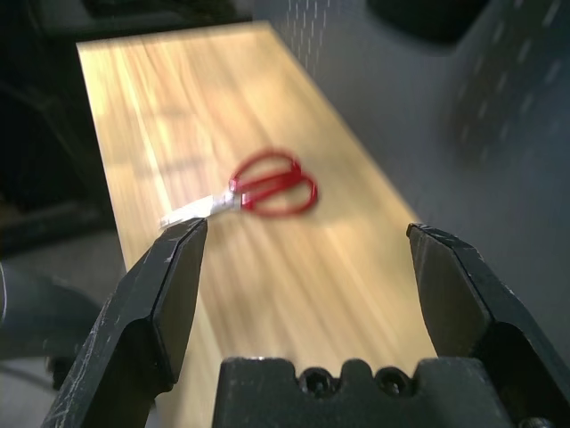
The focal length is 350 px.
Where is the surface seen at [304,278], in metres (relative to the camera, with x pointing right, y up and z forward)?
(0.022, -0.060, 0.319)

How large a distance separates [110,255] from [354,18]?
0.82 metres

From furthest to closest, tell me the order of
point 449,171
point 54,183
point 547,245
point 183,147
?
point 54,183 → point 183,147 → point 449,171 → point 547,245

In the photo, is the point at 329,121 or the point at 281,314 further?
the point at 329,121

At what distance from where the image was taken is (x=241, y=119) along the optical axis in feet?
1.41

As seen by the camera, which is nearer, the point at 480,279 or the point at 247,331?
the point at 480,279

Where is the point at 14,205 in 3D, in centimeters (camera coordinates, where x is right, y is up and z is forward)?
(-70.6, 1.7, 93.2)

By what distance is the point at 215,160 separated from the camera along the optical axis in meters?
0.39

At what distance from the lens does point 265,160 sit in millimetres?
398

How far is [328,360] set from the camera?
27.9 centimetres

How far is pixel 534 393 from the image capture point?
70 mm

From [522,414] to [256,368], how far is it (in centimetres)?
5.8

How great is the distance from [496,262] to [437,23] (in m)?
0.21

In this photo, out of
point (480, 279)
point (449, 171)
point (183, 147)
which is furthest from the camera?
point (183, 147)

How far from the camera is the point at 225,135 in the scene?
16.32 inches

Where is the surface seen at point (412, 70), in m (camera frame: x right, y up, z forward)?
(0.122, 0.130, 0.322)

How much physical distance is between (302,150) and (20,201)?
88.2cm

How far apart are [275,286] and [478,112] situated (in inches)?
8.59

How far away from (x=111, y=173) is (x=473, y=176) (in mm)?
347

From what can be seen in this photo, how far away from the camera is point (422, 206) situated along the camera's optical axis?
0.36 m

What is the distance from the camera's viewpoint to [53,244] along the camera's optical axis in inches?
36.39

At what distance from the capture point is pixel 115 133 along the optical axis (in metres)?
0.40
